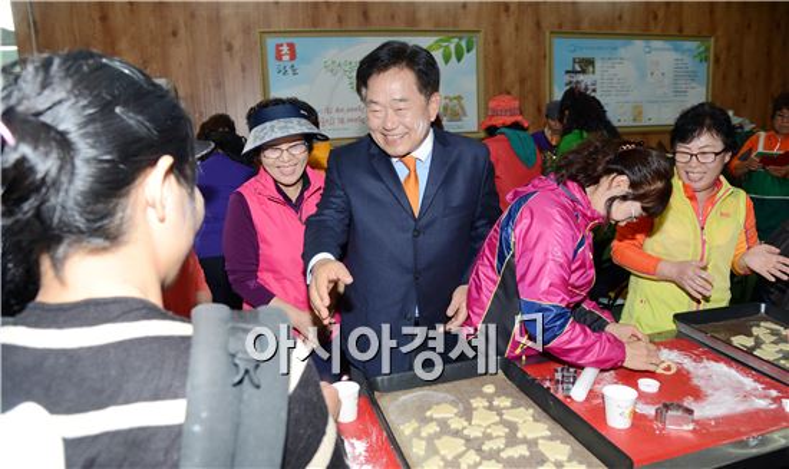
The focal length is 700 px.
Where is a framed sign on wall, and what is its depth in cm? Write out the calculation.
Pixel: (340, 62)
Edges: (263, 68), (481, 79)
Size in the image = sqrt((481 - 263)^2 + (79 - 68)^2) = 218 px
Physical size ≈ 119.8 cm
Depth = focal length * physical size / size in the image = 700 * 119.8 / 218 = 384.7 cm
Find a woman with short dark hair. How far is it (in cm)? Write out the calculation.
Pixel: (563, 258)
Edges: (522, 359), (617, 141)
Size in the image = sqrt((617 - 522)^2 + (359 - 141)^2) = 238 px
Physical size ≈ 57.1 cm
Depth = focal length * physical size / size in the image = 700 * 57.1 / 238 = 167.9 cm
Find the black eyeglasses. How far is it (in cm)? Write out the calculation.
Pixel: (697, 155)
Edges: (670, 155), (725, 152)
Size in the image = sqrt((725 - 670)^2 + (155 - 152)^2) = 55 px
Physical size ≈ 15.9 cm
Depth = focal length * physical size / size in the image = 700 * 15.9 / 55 = 202.4 cm
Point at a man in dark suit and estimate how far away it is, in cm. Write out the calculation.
Pixel: (399, 214)
Edges: (376, 375), (419, 48)
Size in the image = sqrt((419 - 376)^2 + (375 - 48)^2) = 330 px
Physical size ≈ 88.5 cm
Depth = focal length * physical size / size in the image = 700 * 88.5 / 330 = 187.7 cm
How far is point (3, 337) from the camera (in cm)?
97.0
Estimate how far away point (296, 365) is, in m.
1.033
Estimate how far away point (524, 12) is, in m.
4.235
